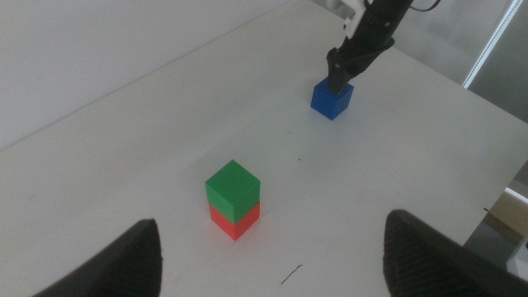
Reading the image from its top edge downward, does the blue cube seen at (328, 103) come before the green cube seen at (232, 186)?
yes
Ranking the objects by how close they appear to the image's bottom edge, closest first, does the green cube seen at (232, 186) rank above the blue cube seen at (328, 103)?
yes
